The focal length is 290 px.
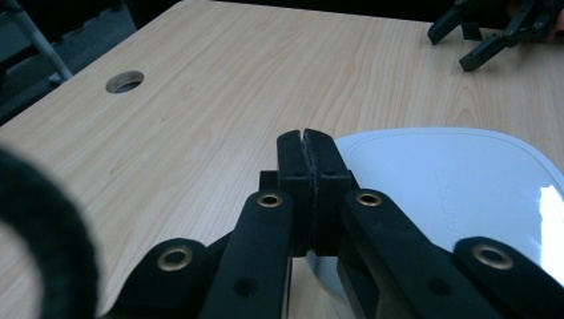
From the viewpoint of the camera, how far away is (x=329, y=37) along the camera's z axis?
1.318ft

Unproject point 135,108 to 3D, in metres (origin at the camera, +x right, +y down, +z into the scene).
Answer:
(-0.175, -0.061, 0.341)

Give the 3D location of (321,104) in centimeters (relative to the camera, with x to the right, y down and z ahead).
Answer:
(4.3, -6.0, 31.5)

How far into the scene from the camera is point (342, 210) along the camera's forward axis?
77 millimetres

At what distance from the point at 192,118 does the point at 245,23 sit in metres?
0.22

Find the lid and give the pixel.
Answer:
(459,185)

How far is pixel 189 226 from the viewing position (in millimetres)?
235

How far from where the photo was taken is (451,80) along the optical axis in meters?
0.32

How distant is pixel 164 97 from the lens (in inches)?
13.72

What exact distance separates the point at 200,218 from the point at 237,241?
19.0 cm

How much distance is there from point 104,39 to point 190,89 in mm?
1978

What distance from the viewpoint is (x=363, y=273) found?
2.84 inches

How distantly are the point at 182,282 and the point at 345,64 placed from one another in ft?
1.15

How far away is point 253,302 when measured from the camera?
47 millimetres

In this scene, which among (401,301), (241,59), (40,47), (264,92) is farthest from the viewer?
(40,47)

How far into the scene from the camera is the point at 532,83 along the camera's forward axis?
0.31m

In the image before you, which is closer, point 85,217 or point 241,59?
point 85,217

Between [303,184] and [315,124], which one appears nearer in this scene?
[303,184]
